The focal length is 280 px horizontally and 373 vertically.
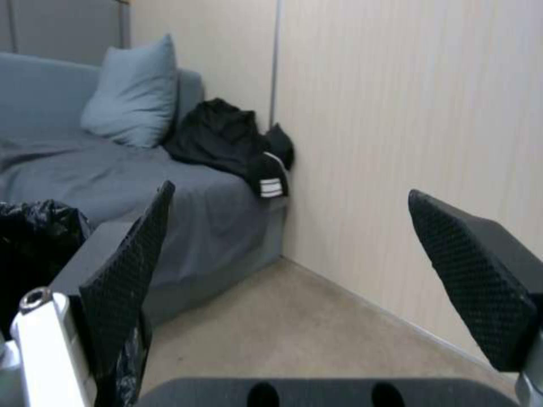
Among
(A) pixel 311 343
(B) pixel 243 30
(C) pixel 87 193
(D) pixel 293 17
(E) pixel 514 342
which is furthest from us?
(B) pixel 243 30

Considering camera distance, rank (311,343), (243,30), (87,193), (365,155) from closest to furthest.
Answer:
(87,193) < (311,343) < (365,155) < (243,30)

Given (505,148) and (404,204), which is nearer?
(505,148)

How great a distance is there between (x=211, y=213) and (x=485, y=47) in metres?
0.753

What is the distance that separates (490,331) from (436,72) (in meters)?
0.811

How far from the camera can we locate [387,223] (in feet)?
2.826

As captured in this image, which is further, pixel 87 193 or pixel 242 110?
pixel 242 110

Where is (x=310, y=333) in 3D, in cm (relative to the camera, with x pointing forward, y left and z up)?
(78.1, -10.7, -27.2)

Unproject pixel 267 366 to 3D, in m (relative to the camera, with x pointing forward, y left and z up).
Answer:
(0.670, 0.012, -0.294)

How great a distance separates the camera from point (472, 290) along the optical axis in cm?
8.5

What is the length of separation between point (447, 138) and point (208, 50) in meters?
1.048

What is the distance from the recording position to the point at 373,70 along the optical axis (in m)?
0.842

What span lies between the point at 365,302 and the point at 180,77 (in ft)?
3.471

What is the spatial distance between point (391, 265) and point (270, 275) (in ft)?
1.357

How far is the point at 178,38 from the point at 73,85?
536mm

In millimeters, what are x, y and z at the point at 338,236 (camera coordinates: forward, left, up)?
(976, -232, -84)

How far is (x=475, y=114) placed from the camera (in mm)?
689

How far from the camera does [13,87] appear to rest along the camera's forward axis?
47.65 inches

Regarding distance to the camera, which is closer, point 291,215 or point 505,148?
point 505,148

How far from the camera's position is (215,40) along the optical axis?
1.281 meters

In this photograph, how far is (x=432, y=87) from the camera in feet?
2.442

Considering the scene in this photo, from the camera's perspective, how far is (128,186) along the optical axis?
66.7cm

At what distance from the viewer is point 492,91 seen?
664mm
